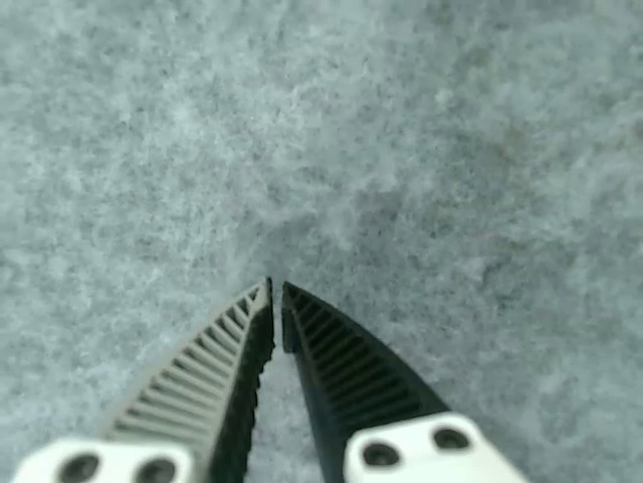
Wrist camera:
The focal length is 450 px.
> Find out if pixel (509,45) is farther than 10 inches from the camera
Nope
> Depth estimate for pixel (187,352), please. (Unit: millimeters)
97
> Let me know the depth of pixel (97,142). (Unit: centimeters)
11.3
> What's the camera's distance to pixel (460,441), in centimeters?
7.4
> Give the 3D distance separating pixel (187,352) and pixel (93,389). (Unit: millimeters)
45
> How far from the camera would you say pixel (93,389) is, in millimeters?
123
